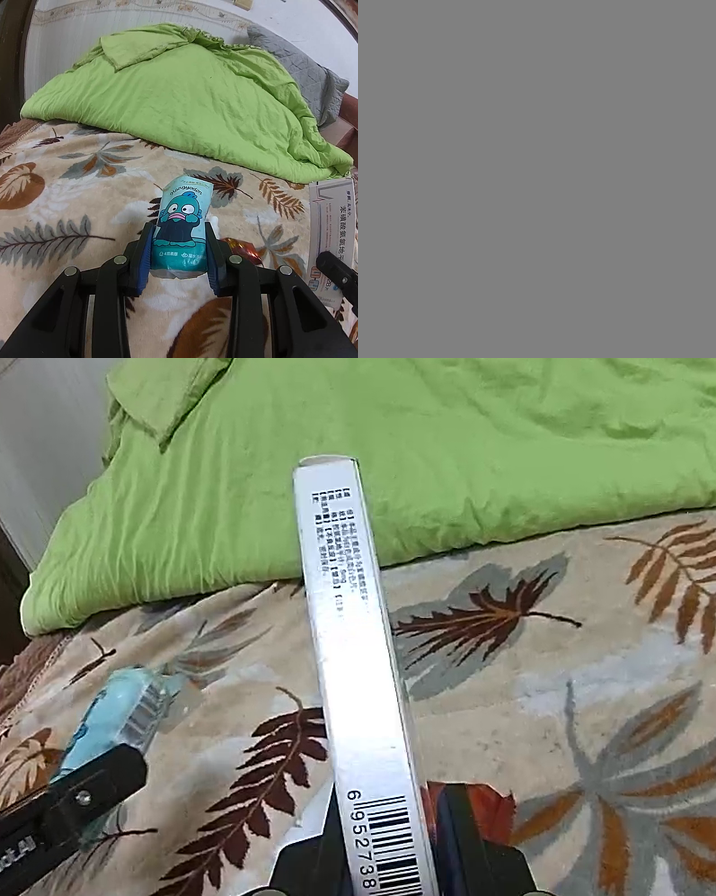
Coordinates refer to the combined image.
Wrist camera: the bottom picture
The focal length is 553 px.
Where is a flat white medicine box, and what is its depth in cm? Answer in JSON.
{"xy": [360, 681], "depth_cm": 9.9}
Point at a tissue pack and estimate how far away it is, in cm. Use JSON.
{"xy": [117, 722], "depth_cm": 19.8}
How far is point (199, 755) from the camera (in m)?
0.345
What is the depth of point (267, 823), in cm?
29.1
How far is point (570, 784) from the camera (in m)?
0.244
